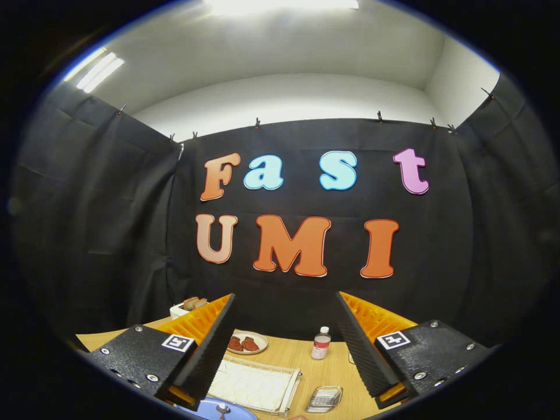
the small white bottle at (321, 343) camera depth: 46.6 cm
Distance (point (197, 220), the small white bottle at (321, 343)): 93.9 cm
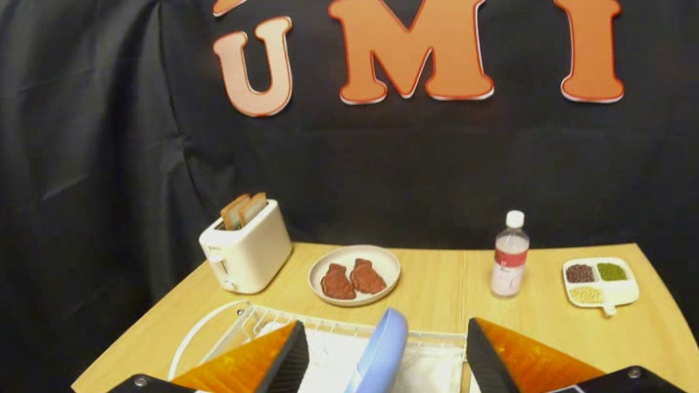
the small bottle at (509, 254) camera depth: 46.2 cm
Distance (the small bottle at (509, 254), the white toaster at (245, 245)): 47.8 cm
